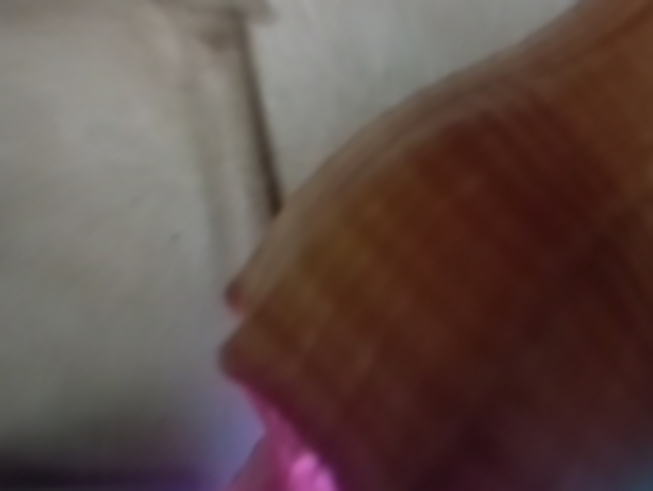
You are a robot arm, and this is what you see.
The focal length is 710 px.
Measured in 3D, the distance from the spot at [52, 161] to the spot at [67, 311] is 1.6 cm.
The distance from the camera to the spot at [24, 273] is 7.9 cm.
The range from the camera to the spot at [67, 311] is 7.9 cm.
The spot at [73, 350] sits 7.9 cm from the camera.
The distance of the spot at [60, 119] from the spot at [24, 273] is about 1.7 cm.
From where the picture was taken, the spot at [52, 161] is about 7.7 cm away.
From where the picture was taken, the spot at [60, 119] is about 7.7 cm away.
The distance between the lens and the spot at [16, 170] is 7.8 cm.
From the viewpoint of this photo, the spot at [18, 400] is 8.1 cm away.
